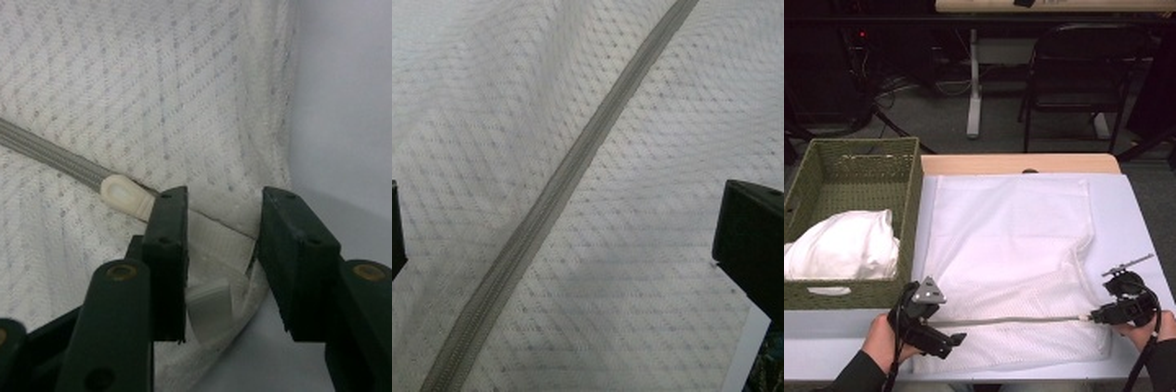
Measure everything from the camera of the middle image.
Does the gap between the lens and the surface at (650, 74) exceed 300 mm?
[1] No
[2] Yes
1
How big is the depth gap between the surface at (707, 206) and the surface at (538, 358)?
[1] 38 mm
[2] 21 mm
1
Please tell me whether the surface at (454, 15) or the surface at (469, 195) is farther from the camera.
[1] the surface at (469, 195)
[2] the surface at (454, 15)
2
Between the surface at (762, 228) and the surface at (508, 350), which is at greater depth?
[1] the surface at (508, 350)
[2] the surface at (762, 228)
1
